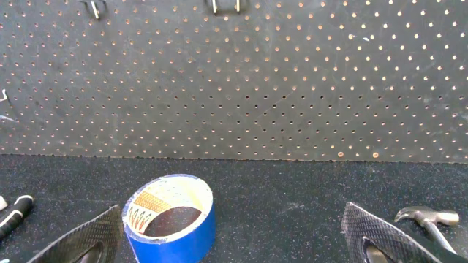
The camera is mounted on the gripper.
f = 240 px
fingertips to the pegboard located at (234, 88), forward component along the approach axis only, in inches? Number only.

10.0

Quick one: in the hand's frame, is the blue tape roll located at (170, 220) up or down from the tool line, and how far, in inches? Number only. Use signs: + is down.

6.1

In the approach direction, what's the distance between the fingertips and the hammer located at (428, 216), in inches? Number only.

4.6

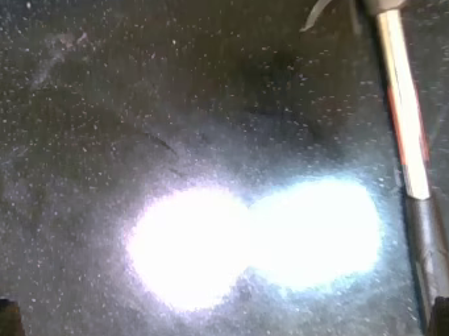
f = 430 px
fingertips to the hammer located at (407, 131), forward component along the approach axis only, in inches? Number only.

4.1

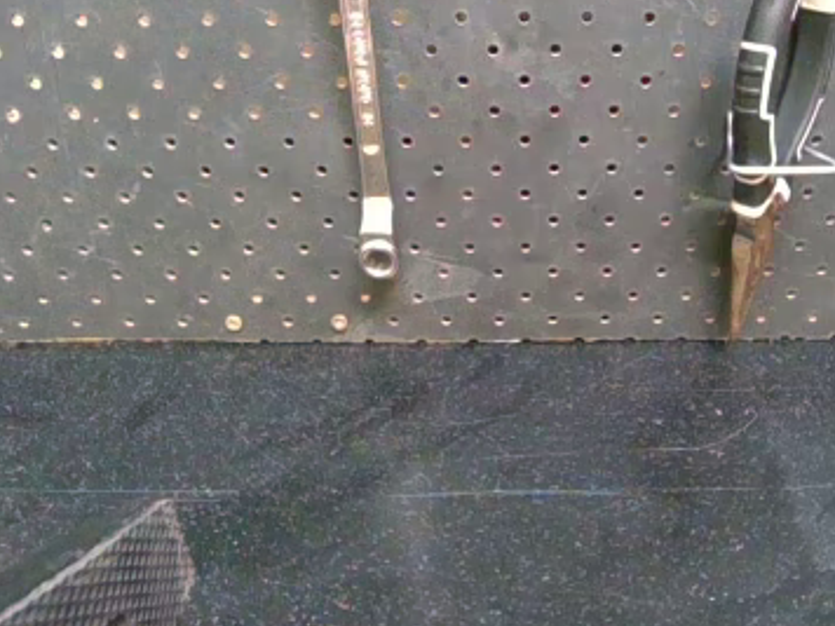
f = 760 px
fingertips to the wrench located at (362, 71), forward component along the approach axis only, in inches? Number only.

9.4

